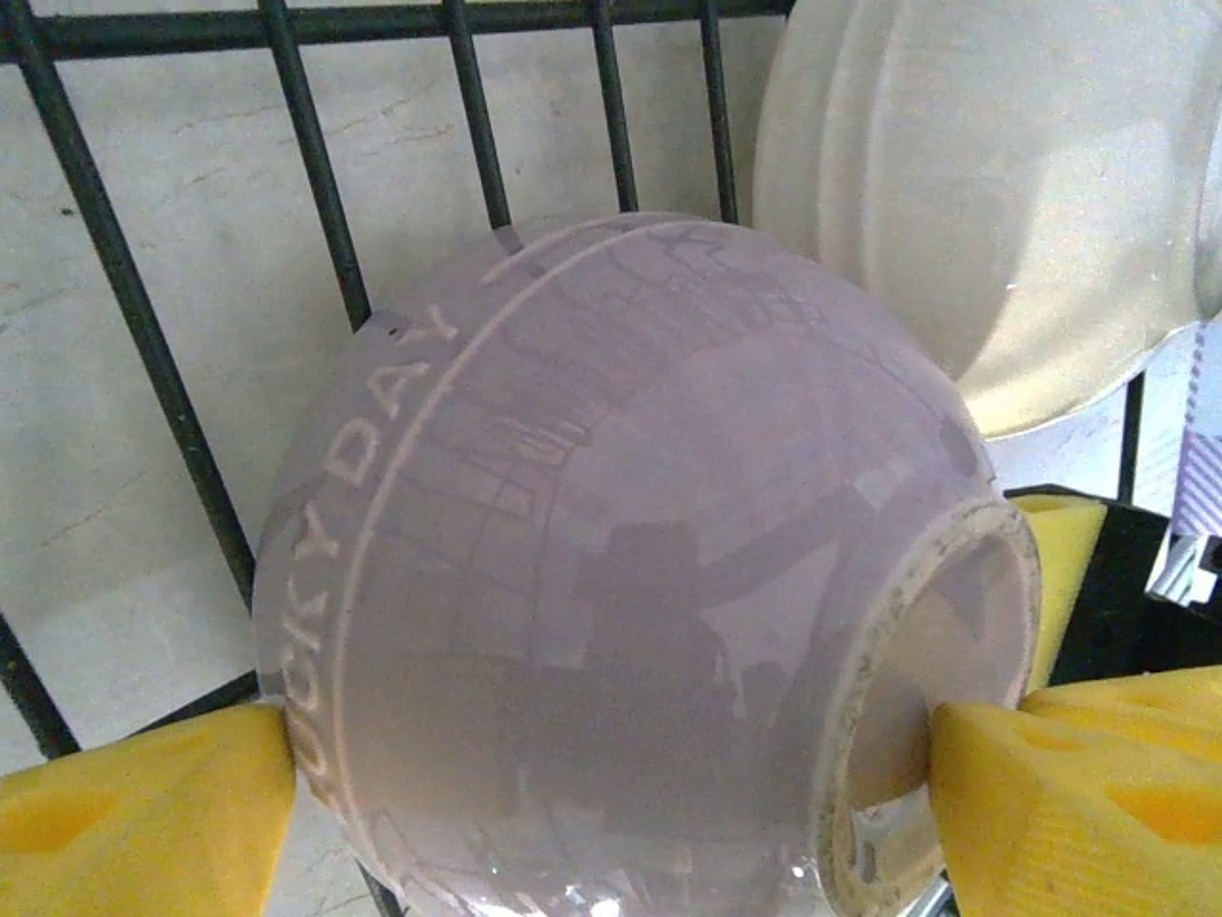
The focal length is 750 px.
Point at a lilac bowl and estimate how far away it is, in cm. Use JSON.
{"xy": [613, 572], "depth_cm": 7.3}
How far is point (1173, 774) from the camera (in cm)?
7.0
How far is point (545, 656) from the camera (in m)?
0.07
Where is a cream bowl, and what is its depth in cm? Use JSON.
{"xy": [974, 193], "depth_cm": 11.9}
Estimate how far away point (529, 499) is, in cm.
7.5
